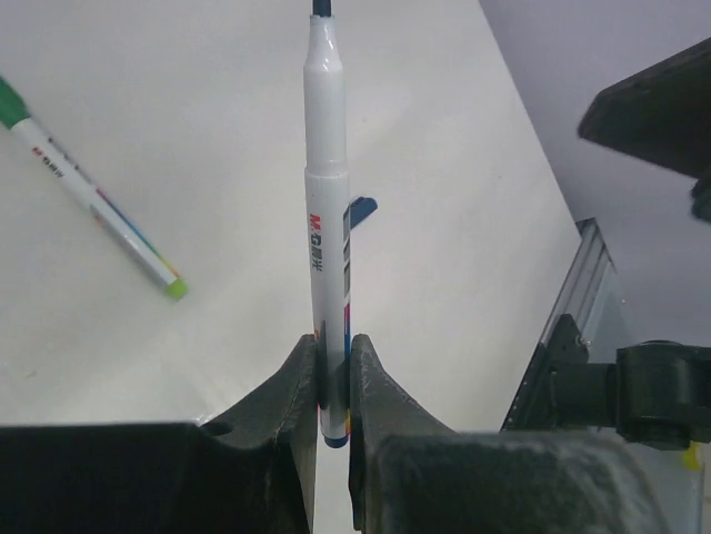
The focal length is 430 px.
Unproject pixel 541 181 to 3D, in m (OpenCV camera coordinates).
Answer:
(0.232, -0.114, 0.554)

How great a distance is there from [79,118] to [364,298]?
198 mm

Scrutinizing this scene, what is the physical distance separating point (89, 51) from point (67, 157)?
0.06m

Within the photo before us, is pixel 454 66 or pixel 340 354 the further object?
pixel 454 66

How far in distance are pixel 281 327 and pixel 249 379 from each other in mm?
36

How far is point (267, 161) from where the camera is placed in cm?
27.3

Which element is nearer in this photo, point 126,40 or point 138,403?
point 138,403

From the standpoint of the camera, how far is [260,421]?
0.259ft

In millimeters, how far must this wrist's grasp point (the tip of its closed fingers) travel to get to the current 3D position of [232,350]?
112

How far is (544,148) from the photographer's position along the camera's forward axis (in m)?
0.60

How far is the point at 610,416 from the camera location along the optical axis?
1.324 feet

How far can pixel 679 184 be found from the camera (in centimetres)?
54.4

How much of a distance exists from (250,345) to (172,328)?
1.77 inches

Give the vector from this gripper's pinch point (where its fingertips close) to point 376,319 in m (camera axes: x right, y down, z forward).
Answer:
(0.019, 0.011, 0.168)

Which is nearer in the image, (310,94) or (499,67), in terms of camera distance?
(310,94)

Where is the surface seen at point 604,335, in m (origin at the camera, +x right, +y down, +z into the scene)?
(0.341, 0.090, 0.599)

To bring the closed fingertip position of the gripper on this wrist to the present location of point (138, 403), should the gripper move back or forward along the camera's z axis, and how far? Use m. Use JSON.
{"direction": "forward", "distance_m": 0.054}

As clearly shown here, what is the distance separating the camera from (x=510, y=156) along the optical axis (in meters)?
0.50

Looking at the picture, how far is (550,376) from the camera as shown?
1.492ft

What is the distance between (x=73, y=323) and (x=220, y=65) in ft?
0.56

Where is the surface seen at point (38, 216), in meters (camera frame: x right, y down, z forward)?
(-0.142, -0.024, 0.187)

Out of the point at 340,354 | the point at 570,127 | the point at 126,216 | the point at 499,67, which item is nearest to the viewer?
the point at 340,354

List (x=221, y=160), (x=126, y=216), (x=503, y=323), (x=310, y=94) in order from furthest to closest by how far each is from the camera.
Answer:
(x=503, y=323) > (x=221, y=160) > (x=126, y=216) > (x=310, y=94)

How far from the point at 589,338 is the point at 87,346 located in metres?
0.56

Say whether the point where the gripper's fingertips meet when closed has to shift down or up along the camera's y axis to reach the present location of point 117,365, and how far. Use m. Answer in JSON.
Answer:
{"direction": "down", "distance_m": 0.019}

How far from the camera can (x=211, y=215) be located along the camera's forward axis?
243 mm

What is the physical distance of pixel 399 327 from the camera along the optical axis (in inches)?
13.07
